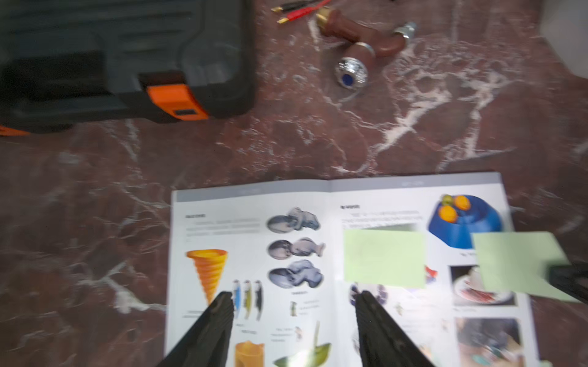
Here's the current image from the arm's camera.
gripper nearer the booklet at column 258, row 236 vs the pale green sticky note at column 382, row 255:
the booklet
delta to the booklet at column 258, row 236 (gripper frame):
left: 3.8 cm, down: 6.2 cm, forward: 11.3 cm
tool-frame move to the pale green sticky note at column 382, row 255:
right: 9.5 cm, down: 7.5 cm, forward: 10.0 cm
